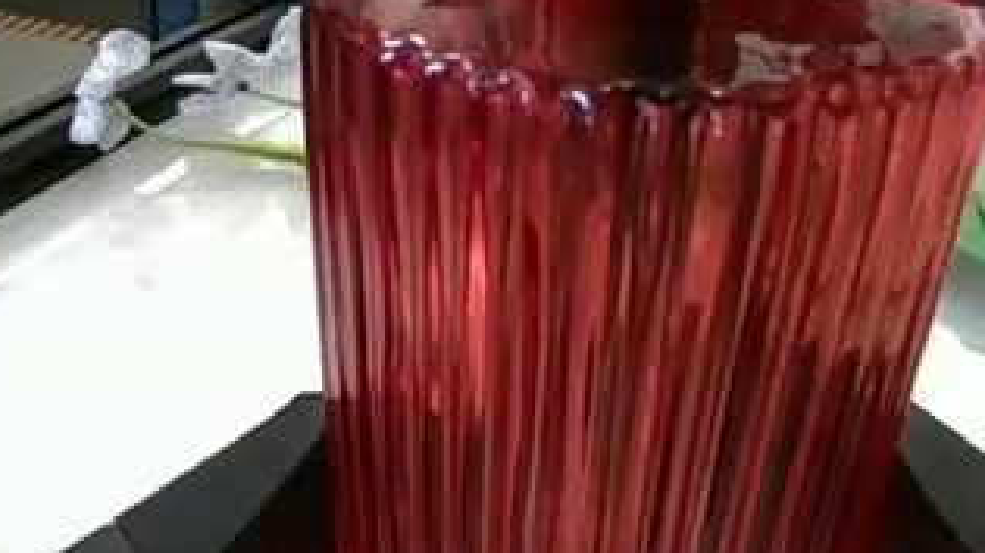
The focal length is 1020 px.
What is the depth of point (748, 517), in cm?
7.8
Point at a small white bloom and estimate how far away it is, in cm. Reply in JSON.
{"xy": [232, 70], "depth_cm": 32.0}
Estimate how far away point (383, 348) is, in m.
0.077
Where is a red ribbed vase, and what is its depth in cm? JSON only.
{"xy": [633, 285], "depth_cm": 6.6}
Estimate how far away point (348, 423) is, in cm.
8.7
